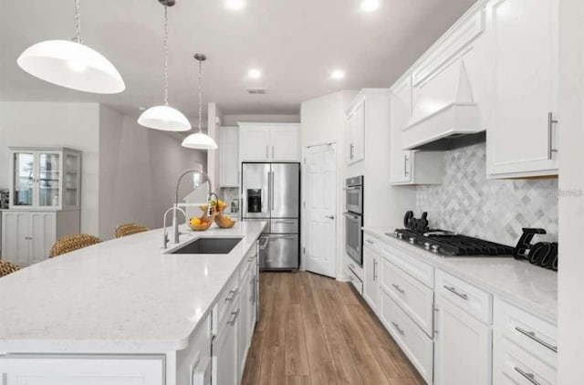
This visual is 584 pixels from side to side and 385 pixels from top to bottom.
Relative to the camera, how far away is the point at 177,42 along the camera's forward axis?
2.97 m

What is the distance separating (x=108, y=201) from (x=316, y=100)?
13.7 feet

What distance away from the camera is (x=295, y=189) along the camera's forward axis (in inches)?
184

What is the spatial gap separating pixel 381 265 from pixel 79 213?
508 cm

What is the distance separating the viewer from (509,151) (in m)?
1.45

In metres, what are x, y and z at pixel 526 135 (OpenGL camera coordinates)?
(1.08, 0.26, -1.34)

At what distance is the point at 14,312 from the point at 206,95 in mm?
4199

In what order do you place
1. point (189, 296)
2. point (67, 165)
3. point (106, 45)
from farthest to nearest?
point (67, 165)
point (106, 45)
point (189, 296)

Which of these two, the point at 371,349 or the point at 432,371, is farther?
the point at 371,349

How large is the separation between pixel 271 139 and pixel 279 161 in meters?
0.41

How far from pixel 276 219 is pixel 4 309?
12.8 feet

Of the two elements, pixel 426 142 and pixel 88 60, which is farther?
pixel 426 142

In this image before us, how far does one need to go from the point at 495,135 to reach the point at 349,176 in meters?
2.43

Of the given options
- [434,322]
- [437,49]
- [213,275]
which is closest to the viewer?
[213,275]

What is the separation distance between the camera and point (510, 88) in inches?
56.6

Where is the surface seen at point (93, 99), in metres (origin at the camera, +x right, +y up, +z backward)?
(-3.34, 1.56, -4.89)

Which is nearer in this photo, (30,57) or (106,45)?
(30,57)

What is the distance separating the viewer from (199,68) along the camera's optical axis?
3.59 metres

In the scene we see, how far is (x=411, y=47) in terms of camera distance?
307 cm

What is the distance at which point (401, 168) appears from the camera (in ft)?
9.47

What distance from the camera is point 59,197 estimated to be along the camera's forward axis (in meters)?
4.58

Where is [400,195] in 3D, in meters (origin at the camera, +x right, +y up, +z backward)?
(1.20, -0.04, -3.22)

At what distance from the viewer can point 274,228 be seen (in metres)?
4.68
